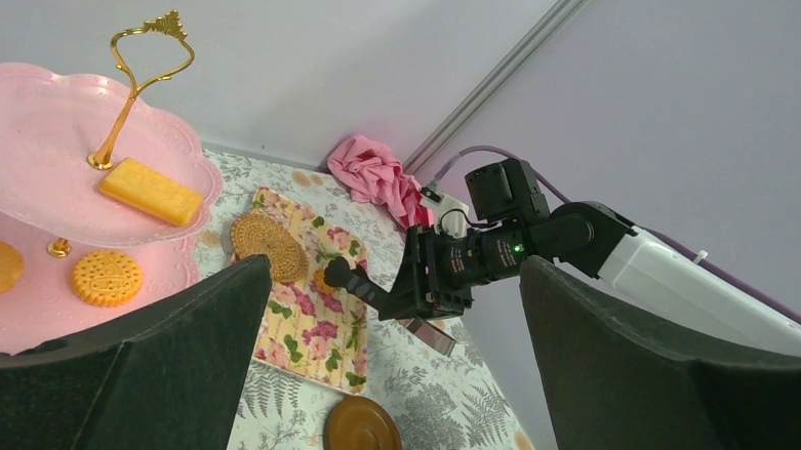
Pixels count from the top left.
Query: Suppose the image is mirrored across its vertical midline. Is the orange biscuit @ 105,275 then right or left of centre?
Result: right
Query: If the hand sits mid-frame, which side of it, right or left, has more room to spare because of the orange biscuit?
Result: right
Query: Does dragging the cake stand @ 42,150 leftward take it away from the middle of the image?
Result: yes
